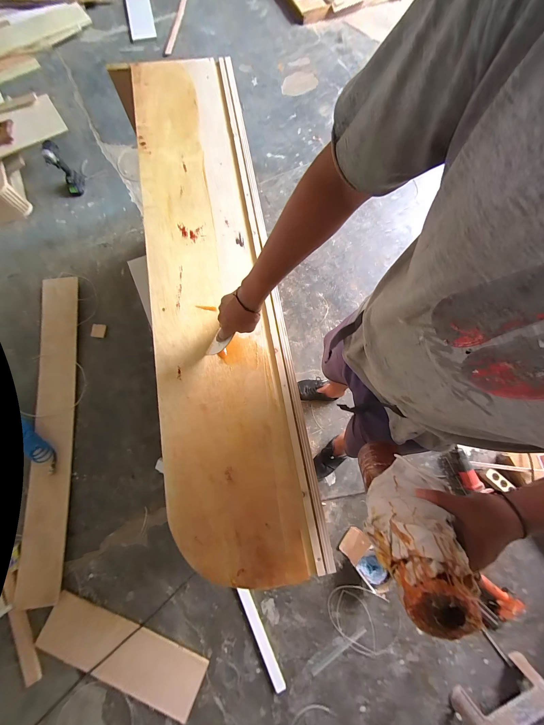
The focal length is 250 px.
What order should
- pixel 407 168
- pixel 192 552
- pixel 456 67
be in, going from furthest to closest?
pixel 192 552 > pixel 407 168 > pixel 456 67

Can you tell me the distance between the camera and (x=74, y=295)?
4.390ft

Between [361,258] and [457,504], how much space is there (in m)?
1.459

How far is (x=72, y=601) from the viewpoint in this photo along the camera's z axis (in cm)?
108.1

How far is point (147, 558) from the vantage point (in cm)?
111.5

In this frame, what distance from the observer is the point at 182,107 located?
2.479ft

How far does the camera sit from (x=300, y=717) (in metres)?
1.003

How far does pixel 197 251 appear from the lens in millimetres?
660

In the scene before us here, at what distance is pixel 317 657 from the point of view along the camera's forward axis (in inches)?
41.06

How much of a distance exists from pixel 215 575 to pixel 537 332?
2.041 feet

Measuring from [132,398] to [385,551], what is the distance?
1.301m

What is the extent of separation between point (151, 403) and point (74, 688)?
1181 mm

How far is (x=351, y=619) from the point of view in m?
1.063

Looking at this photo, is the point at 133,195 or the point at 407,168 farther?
the point at 133,195

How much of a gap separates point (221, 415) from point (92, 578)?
1214mm

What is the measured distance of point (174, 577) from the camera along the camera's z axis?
1.111 m

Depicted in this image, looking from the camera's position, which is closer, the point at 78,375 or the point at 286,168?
the point at 78,375

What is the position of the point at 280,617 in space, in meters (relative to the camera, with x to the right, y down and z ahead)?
(0.035, 1.103, 1.073)

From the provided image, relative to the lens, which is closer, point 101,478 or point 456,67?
point 456,67

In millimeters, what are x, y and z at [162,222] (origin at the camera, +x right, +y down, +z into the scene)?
(-299, -381, 676)

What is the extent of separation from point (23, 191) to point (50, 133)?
0.357 meters

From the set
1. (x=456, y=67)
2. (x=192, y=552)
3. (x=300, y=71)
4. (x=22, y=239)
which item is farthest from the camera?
(x=300, y=71)

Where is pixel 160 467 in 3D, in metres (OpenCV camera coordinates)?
(-0.528, 0.494, 1.171)
